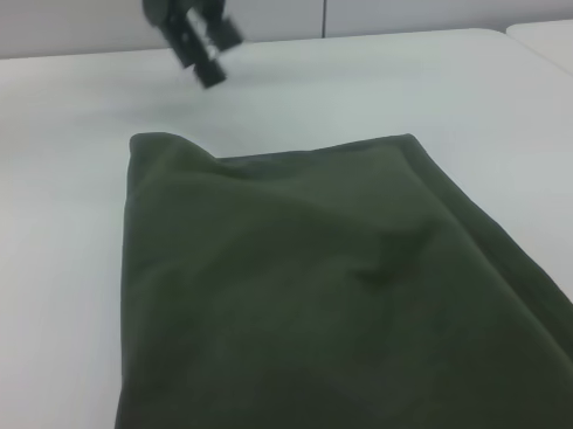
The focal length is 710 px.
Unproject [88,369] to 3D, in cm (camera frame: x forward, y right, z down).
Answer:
(35.7, -10.0, 7.9)

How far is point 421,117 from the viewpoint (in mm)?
630

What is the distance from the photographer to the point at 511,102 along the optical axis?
2.165 feet

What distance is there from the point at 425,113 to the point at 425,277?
0.253 m

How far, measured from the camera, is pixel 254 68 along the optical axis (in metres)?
0.736

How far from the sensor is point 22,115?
626mm

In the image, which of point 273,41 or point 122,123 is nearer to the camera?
point 122,123

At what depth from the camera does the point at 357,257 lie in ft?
1.434

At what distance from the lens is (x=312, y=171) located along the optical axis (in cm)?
53.3

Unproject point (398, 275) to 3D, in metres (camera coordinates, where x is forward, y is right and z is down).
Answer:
(0.424, 0.066, 0.036)

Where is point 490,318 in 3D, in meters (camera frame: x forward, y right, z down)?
(0.393, 0.111, 0.057)

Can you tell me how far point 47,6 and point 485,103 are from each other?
45.6 centimetres

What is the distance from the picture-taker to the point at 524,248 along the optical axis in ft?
1.487

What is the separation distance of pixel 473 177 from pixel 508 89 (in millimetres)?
194

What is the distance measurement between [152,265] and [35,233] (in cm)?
9.3

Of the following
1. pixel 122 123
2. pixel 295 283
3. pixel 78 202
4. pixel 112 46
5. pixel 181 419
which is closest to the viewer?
pixel 181 419

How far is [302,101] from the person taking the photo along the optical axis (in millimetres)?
663

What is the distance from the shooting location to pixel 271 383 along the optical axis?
34.7cm

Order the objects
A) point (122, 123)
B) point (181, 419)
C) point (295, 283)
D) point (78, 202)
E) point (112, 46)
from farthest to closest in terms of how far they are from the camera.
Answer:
point (112, 46) → point (122, 123) → point (78, 202) → point (295, 283) → point (181, 419)

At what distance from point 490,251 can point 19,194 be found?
0.326 metres

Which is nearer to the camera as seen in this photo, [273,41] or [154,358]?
[154,358]

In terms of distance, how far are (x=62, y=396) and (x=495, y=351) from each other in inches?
8.59
